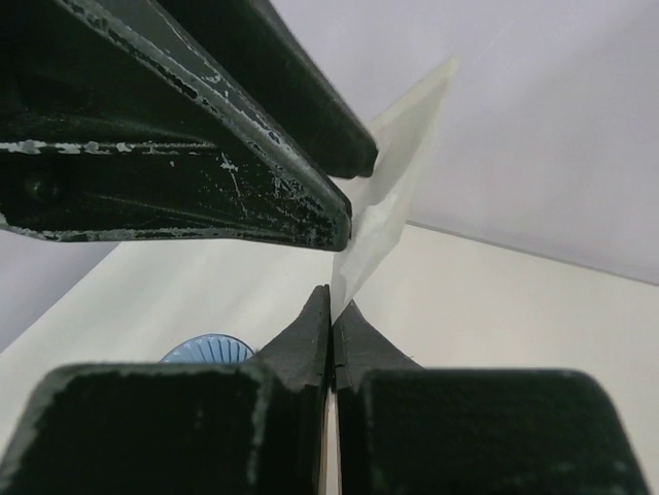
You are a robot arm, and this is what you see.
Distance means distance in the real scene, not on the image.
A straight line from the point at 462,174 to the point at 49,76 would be 0.608 m long.
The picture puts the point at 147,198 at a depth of 0.095 m.
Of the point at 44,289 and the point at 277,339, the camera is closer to the point at 277,339.
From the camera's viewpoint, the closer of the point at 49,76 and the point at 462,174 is the point at 49,76.
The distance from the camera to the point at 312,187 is 0.086 m.
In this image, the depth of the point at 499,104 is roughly 0.525 m.
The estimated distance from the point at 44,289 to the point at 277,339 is 0.769 m.
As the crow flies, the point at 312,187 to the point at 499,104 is 0.523 m.
